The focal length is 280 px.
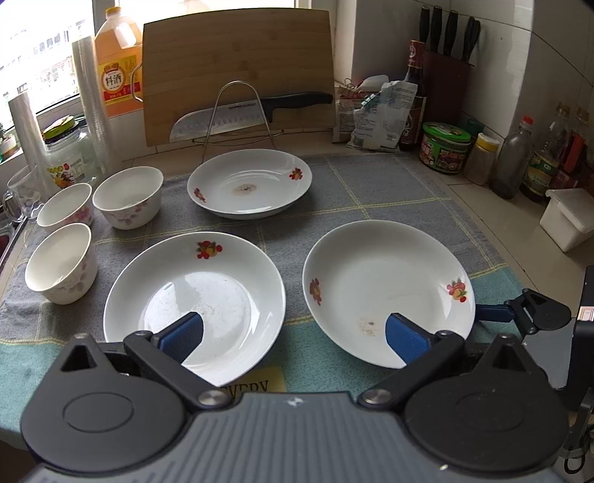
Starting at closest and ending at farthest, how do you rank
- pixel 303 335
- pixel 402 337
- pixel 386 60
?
pixel 402 337 < pixel 303 335 < pixel 386 60

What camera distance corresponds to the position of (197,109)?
16.99 inches

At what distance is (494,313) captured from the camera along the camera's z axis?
0.760 feet

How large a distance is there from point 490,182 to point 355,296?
16.81 inches

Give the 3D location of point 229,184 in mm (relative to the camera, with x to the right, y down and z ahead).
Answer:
(-106, -89, 424)

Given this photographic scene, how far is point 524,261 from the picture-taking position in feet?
1.077

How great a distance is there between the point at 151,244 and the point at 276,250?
0.546 feet

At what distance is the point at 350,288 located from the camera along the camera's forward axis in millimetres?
288

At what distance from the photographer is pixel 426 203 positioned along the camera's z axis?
413 mm

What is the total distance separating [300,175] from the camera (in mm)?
419

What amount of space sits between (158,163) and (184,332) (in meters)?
0.491

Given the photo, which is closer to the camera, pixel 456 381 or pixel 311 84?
pixel 456 381

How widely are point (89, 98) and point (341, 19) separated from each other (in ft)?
1.834

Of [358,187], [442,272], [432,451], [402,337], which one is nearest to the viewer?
[432,451]

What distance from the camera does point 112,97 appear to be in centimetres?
42.8

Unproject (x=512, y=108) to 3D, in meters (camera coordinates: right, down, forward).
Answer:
(0.422, -0.264, 0.383)

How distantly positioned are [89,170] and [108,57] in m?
0.238

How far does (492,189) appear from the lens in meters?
0.466

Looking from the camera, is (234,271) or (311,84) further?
(311,84)

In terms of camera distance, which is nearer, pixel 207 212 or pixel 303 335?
pixel 303 335

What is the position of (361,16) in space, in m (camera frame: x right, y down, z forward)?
(0.136, -0.474, 0.437)

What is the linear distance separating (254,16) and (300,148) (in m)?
0.285

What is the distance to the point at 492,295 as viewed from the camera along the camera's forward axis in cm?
28.4
